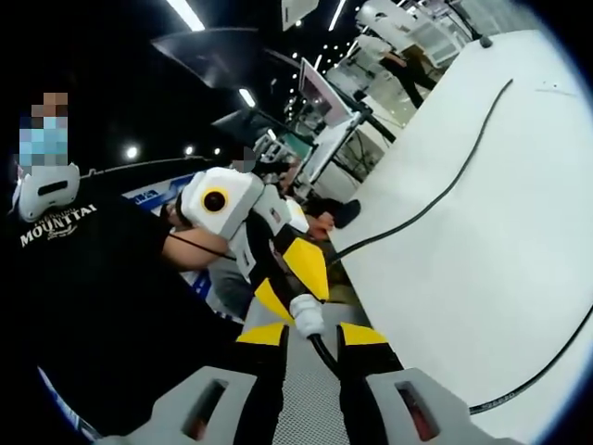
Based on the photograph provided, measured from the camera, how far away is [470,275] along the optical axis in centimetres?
16.4

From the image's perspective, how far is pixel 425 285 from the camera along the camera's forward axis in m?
0.218

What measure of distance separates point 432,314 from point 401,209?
22.4 centimetres

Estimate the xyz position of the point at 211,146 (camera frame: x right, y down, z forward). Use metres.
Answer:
(-1.739, -1.545, 3.136)

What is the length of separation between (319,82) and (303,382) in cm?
70.8

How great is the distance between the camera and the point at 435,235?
0.247 meters

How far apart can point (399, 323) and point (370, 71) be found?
5.497 m

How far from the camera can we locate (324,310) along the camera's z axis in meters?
0.335

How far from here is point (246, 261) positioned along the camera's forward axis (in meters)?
0.179

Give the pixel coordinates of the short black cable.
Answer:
[325, 354]

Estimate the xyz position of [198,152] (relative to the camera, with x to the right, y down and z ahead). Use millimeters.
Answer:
(-1873, -1362, 2907)

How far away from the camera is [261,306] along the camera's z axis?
0.307 m

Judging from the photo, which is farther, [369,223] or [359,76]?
[359,76]

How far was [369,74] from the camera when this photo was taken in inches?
143.85

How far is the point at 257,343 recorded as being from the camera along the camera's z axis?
7.8 centimetres

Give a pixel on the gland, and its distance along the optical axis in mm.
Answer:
(308, 315), 114 mm

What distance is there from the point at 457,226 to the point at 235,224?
0.286 meters

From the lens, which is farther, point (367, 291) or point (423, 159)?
point (423, 159)

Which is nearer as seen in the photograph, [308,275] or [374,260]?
[308,275]
